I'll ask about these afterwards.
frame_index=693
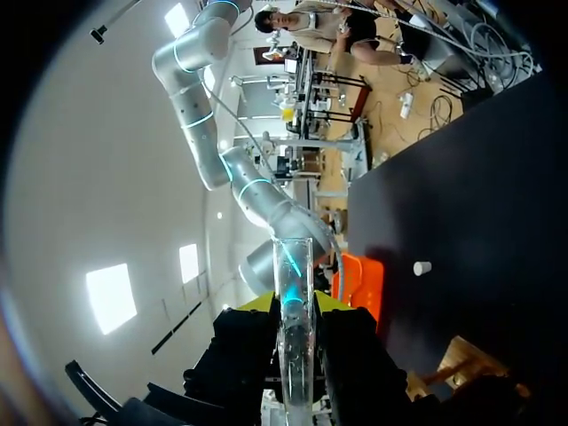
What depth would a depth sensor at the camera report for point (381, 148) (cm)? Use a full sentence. The distance between the camera and point (381, 148) comes out to 167 cm.
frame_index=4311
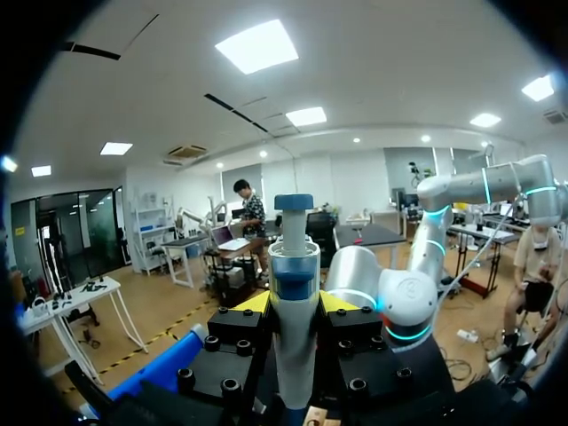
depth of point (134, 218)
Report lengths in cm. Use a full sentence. Point (134, 218) is at a depth of 329 cm.
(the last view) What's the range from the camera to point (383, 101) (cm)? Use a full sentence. Seen from the camera, point (383, 101) lies at a depth of 220 cm.
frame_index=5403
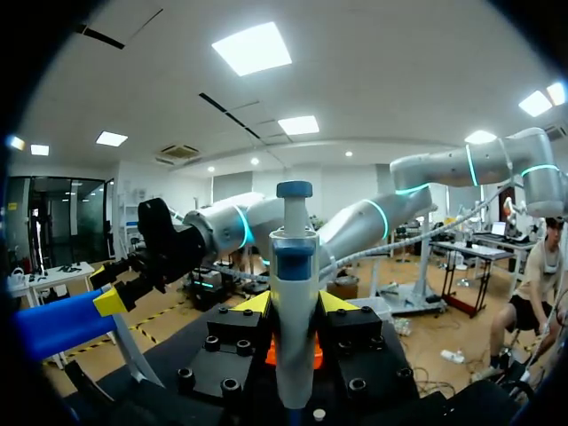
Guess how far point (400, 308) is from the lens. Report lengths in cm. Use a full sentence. Seen from the camera, point (400, 308) lies at a depth of 166 cm.
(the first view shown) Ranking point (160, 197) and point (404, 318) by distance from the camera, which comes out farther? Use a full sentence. For point (160, 197) versus point (404, 318), the deeper object is point (160, 197).
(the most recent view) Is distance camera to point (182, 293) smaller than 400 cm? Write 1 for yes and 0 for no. 1
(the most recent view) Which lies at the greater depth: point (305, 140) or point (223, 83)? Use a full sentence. As for point (305, 140) and point (223, 83), the farther away is point (305, 140).
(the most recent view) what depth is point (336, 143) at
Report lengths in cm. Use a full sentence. The estimated depth of point (336, 143) from the camera is 346 cm.
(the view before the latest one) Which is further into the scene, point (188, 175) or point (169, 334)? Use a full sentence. In terms of distance to the camera, between point (188, 175) and point (169, 334) the larger belongs to point (188, 175).
